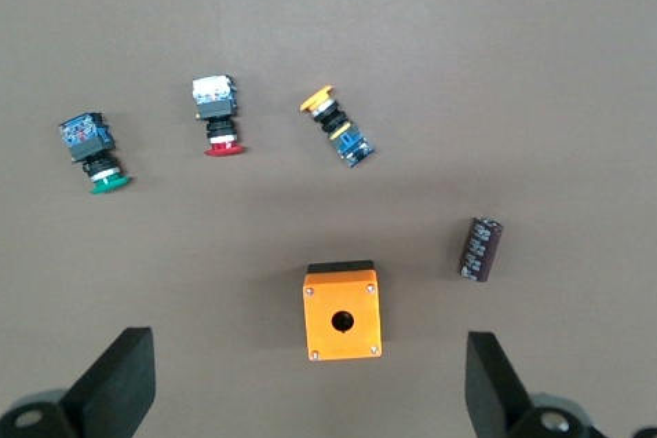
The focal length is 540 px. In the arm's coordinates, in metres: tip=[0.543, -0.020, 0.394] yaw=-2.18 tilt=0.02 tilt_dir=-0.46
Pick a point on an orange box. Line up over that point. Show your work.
Orange box: at (342, 306)
Going straight down, the gripper lands at: (337, 171)
Gap right in the picture ≈ 0.003 m
Gap up in the picture ≈ -0.123 m
Picture right, in the arm's axes = (cos(yaw), sin(yaw)) = (cos(-2.18), sin(-2.18)) = (-0.572, -0.820)
Picture up, in the arm's axes = (-sin(yaw), cos(yaw)) = (0.820, -0.572)
Move = gap right × picture right + gap up × picture up = 0.003 × (-0.572, -0.820) + (-0.123) × (0.820, -0.572) = (-0.103, 0.068) m
Goal = tip + move = (0.543, -0.020) + (-0.103, 0.068) = (0.440, 0.048) m
Distance to move = √((-0.103)² + 0.068²) = 0.123 m
Lined up already (within 0.02 m)? 0.123 ≥ 0.02, so no
